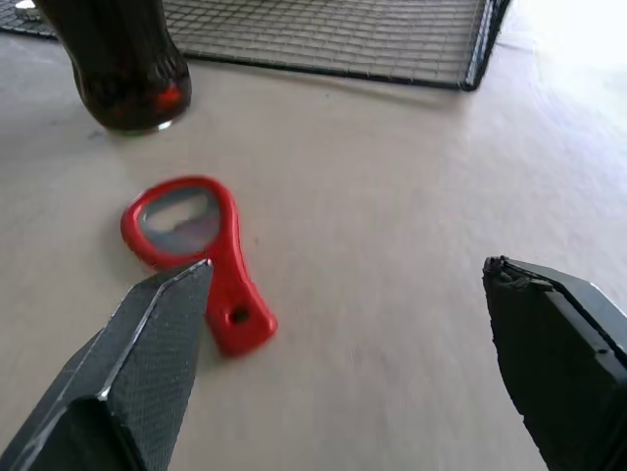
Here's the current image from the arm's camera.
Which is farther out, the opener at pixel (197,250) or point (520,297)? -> My answer is the opener at pixel (197,250).
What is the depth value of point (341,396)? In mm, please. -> About 110 mm.
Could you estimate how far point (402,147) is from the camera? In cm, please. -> I'd estimate 18.1 cm.
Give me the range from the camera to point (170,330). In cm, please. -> The camera is 7.5 cm from point (170,330).
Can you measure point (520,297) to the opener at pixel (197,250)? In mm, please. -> I get 108 mm.
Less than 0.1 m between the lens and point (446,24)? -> no
